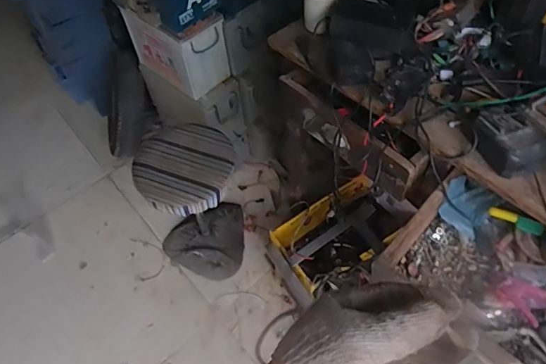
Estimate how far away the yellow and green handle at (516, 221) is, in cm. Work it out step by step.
Edges: (489, 209), (544, 232)
True size ≈ 11.0 cm
Size in pixels = √((544 - 489)² + (232 - 209)²) = 60 px
Focal length ≈ 440 px
Depth = focal length × true size / size in pixels = 440 × 11.0 / 60 = 80.7 cm
